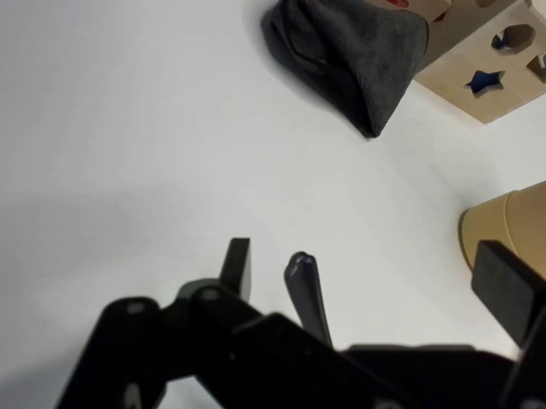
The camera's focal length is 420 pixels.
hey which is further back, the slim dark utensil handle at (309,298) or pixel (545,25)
pixel (545,25)

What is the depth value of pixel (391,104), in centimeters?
36.9 centimeters

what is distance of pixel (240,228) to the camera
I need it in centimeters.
26.7 centimeters

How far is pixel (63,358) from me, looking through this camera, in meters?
0.190 meters

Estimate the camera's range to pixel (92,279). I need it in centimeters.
20.9 centimeters

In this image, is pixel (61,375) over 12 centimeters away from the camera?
yep

